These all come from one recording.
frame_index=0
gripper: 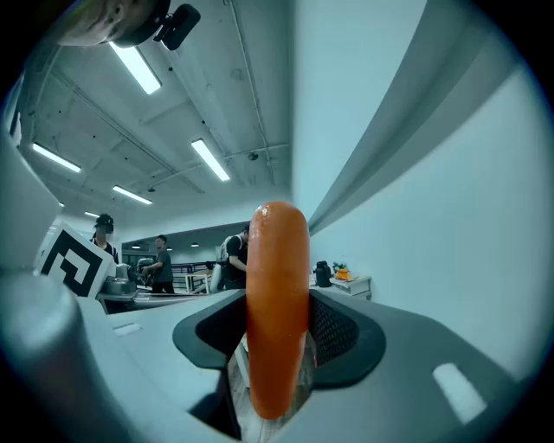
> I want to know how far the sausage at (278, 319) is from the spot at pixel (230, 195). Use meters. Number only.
4.01
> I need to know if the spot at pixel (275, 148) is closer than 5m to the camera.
Yes
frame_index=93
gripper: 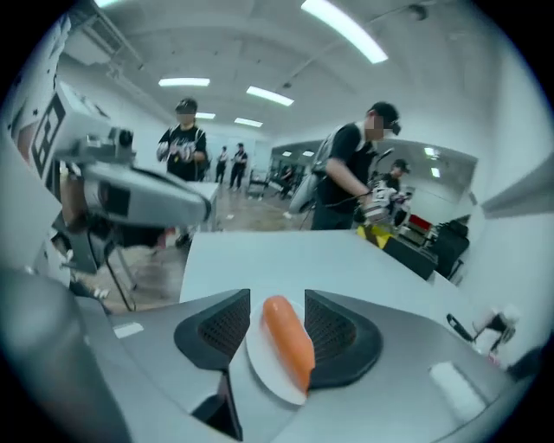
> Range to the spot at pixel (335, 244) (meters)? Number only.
0.49
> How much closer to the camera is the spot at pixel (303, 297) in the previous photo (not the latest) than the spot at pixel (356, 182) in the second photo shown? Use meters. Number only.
0.54
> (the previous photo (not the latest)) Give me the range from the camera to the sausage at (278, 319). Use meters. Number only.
0.07
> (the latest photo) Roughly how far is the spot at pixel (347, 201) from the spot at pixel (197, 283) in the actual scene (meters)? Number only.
0.89
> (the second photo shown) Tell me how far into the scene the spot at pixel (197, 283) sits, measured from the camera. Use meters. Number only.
0.23
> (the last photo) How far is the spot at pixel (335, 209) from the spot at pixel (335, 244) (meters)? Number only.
0.43
